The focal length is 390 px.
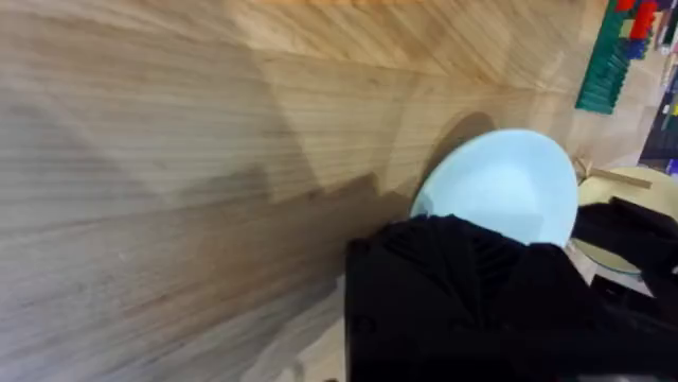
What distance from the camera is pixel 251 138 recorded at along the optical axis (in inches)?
4.72

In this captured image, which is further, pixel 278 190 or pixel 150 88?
pixel 278 190

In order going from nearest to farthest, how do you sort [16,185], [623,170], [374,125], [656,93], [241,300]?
[16,185], [241,300], [374,125], [623,170], [656,93]

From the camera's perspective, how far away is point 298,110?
130mm

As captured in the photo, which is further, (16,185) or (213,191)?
(213,191)

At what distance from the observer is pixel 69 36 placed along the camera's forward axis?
0.080 meters

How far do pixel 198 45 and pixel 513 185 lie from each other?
0.178 metres

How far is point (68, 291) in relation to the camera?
96mm

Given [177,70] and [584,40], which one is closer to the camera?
[177,70]

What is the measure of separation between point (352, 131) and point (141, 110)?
7.9 cm

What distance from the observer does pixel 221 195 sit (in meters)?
0.119

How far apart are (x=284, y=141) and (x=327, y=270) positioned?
0.066 metres

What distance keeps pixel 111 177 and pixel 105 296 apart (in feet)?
0.109

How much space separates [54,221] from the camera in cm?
8.9

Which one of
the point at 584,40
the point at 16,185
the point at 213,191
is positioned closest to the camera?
the point at 16,185

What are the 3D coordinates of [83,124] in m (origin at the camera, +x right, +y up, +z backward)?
(-0.057, 0.016, -0.087)

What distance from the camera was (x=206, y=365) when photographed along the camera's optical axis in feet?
0.447

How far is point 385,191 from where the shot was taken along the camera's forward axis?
182 mm

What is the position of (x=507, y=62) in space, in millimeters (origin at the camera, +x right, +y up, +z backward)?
(103, 80, -232)

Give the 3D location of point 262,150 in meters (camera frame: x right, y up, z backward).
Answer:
(-0.024, 0.014, -0.124)

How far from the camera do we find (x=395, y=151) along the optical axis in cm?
17.8

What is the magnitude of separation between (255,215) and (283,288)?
37 millimetres
